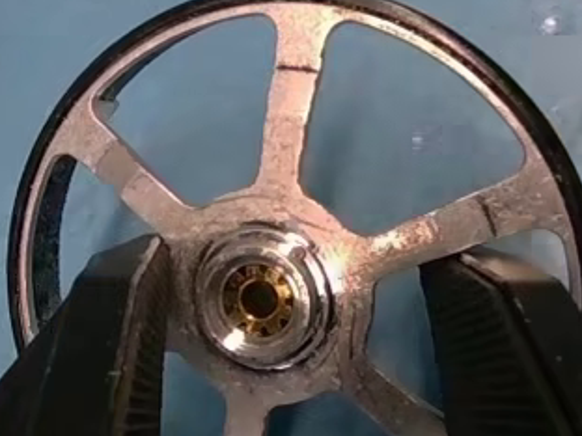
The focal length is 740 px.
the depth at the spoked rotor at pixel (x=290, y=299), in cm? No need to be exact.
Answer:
10 centimetres
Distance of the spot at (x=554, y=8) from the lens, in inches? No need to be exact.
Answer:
6 inches
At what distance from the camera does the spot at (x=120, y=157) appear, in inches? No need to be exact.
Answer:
4 inches
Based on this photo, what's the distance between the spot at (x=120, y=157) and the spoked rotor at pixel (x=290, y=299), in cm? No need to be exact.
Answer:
3 centimetres
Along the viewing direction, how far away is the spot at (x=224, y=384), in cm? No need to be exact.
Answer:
10 centimetres
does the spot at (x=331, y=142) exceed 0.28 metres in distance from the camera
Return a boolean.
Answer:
false
